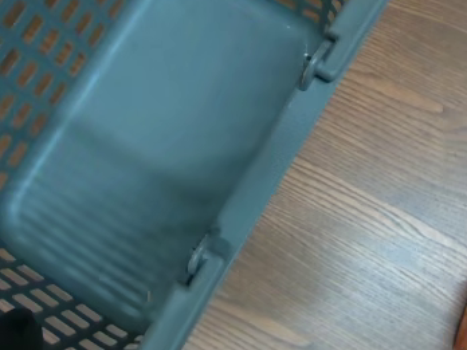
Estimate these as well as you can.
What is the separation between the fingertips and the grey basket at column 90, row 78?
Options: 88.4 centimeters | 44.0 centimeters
44.0 centimeters

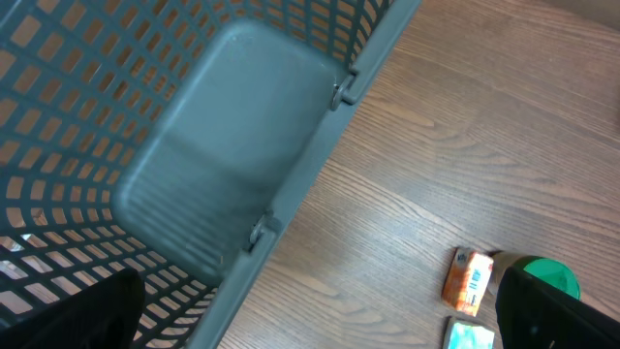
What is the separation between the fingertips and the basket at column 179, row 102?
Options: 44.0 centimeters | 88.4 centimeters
44.0 centimeters

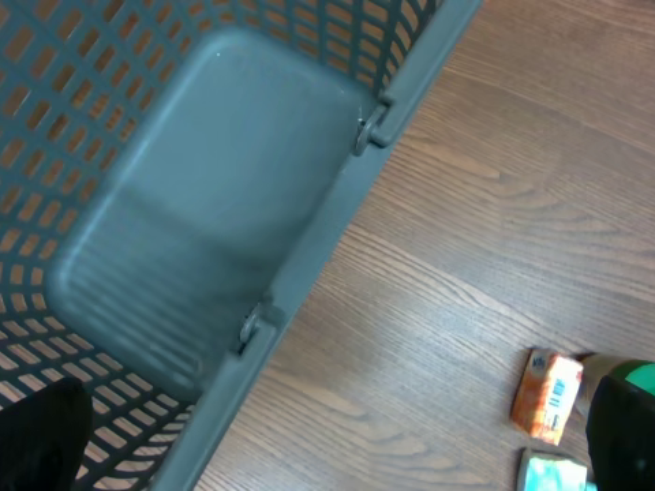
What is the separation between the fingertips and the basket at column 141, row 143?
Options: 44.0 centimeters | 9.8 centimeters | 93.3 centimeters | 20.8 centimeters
44.0 centimeters

